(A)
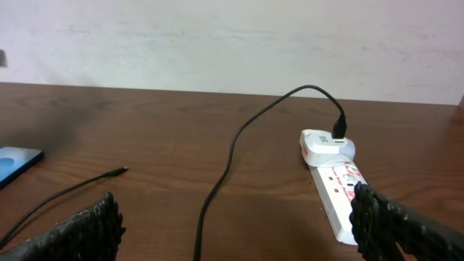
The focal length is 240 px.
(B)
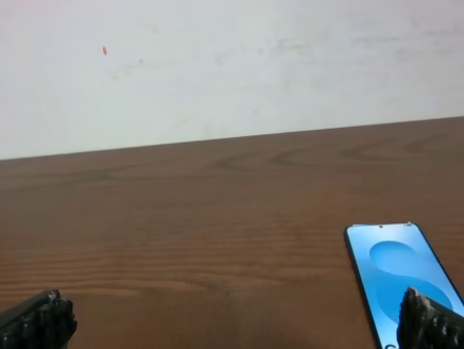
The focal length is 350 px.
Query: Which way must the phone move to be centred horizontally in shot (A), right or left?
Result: right
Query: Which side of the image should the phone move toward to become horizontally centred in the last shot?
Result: left
